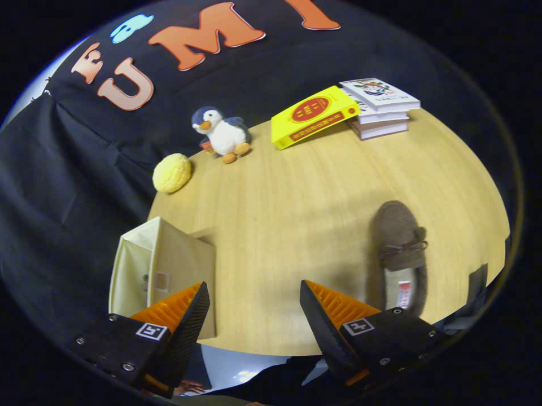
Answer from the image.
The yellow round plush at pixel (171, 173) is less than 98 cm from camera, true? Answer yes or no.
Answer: Yes
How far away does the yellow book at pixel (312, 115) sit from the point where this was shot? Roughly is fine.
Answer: 44 cm
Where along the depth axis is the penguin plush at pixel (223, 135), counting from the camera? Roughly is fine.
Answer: 53 cm
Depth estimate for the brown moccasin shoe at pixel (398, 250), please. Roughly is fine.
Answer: 19 cm
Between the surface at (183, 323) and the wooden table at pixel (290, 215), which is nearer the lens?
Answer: The surface at (183, 323)
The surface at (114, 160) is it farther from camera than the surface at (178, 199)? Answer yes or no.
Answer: Yes
